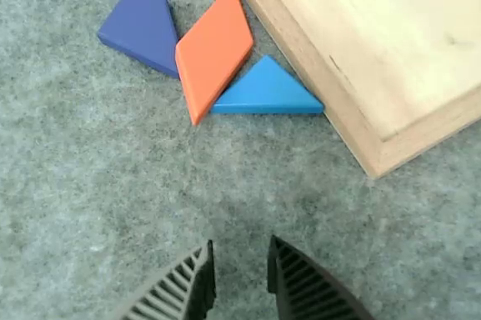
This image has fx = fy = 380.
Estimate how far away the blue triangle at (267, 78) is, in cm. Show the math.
Physical span ~ 2.5 cm
Opposite edges: (267, 55), (267, 112)
Apparent span = 112 - 55 = 57 px
Distance = focal length * physical span / apparent span = 380 * 2.5 / 57 = 16.7 cm
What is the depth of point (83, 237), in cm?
15.3
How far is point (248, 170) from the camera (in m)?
0.157
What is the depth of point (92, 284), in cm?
14.9
